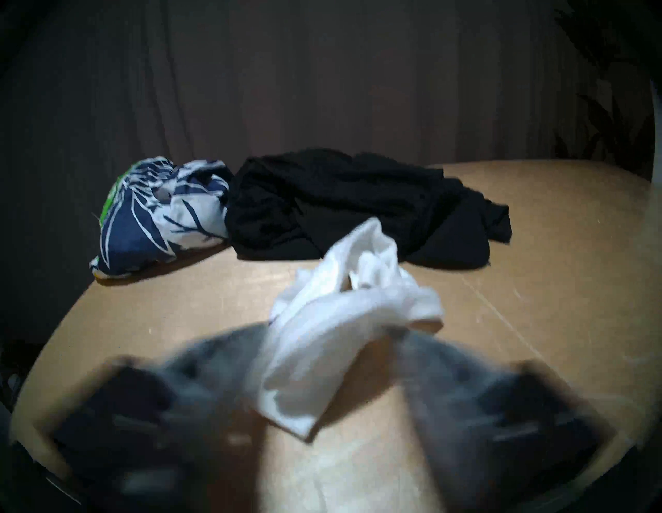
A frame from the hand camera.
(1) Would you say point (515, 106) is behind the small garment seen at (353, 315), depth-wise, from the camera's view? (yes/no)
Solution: Yes.
